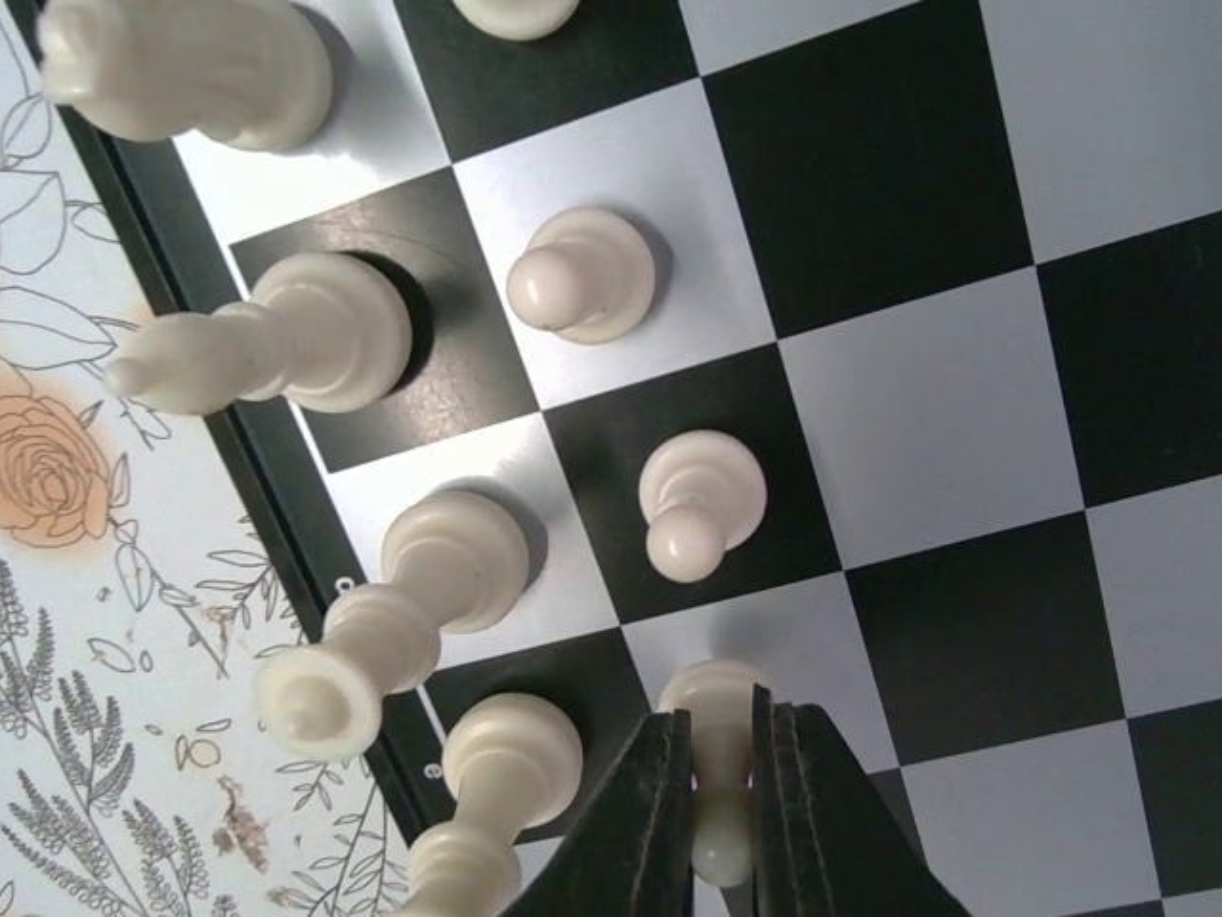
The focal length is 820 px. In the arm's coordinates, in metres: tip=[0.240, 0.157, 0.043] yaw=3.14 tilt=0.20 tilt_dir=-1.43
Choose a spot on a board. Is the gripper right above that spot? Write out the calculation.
Board: pixel (993, 209)
Going straight down, the gripper lands at: (736, 749)
Offset right in the picture ≈ 0.030 m
Offset up in the picture ≈ 0.061 m
Picture right, in the arm's axes = (cos(yaw), sin(yaw)) = (cos(3.14), sin(3.14)) = (-1.000, 0.002)
Picture up, in the arm's axes = (-sin(yaw), cos(yaw)) = (-0.002, -1.000)
Move = offset right × picture right + offset up × picture up = 0.030 × (-1.000, 0.002) + 0.061 × (-0.002, -1.000) = (-0.030, -0.061) m
New position = tip + move = (0.240, 0.157) + (-0.030, -0.061) = (0.210, 0.096) m
Length of the move = √((-0.030)² + (-0.061)²) = 0.068 m
Lined up (within 0.02 m)? 0.068 ≥ 0.02, so no
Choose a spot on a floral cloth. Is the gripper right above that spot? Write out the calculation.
Floral cloth: pixel (111, 797)
Going straight down, the gripper lands at: (736, 749)
Offset right in the picture ≈ -0.119 m
Offset up in the picture ≈ -0.039 m
Picture right, in the arm's axes = (cos(yaw), sin(yaw)) = (cos(3.14), sin(3.14)) = (-1.000, 0.002)
Picture up, in the arm's axes = (-sin(yaw), cos(yaw)) = (-0.002, -1.000)
Move = offset right × picture right + offset up × picture up = -0.119 × (-1.000, 0.002) + (-0.039) × (-0.002, -1.000) = (0.119, 0.039) m
New position = tip + move = (0.240, 0.157) + (0.119, 0.039) = (0.359, 0.196) m
Length of the move = √(0.119² + 0.039²) = 0.125 m
Lined up (within 0.02 m)? 0.125 ≥ 0.02, so no
